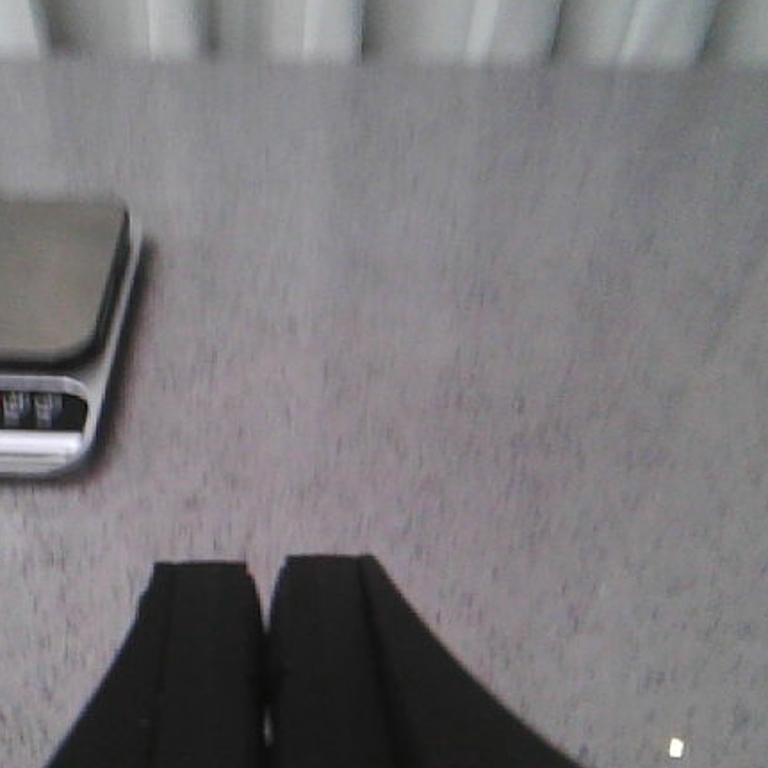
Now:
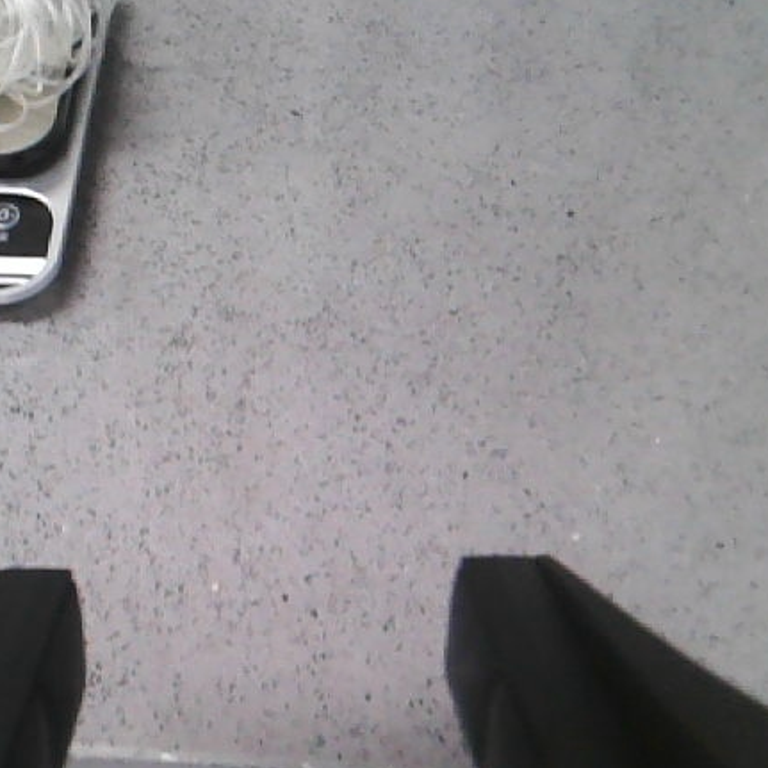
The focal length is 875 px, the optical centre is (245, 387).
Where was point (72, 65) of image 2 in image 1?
[109, 281]
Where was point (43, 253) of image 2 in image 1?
[80, 429]
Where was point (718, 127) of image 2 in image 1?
[642, 337]
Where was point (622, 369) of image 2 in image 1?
[571, 530]
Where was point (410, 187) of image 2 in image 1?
[387, 382]
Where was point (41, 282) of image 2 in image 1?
[78, 452]
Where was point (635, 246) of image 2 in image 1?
[577, 430]
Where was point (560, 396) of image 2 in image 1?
[519, 551]
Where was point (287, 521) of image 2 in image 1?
hidden
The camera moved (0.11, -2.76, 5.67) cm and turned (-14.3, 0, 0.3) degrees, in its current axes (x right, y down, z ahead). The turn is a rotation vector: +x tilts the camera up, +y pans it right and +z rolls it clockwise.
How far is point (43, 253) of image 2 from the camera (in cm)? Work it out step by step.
Match in image 1: (80, 429)
Lens distortion: small
Without the rotation = (80, 429) rotated by (14.3, 0, -0.3) degrees = (76, 209)
Shift in y = 209 - 253 = -44 px
Pixels from centre = 209 - 387 = -178 px
Depth = (focal length · move down - pixels from centre · move ahead) / shift = (875 · (-2.76) - (-178) · 5.67) / (-44) = (-2415 - (-1009.26)) / (-44) = -1405.74 / (-44) = 31.9 cm
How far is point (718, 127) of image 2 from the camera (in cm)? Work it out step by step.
Match in image 1: (642, 337)
Lens distortion: small
Without the rotation = (642, 337) rotated by (14.3, 0, -0.3) degrees = (660, 108)
Shift in x = 660 - 718 = -58 px
Pixels from centre = 660 - 245 = 415 px
Depth = (focal length · move right - pixels from centre · move ahead) / shift = (875 · 0.11 - 415 · 5.67) / (-58) = (96.25 - 2353.05) / (-58) = -2256.8 / (-58) = 38.9 cm
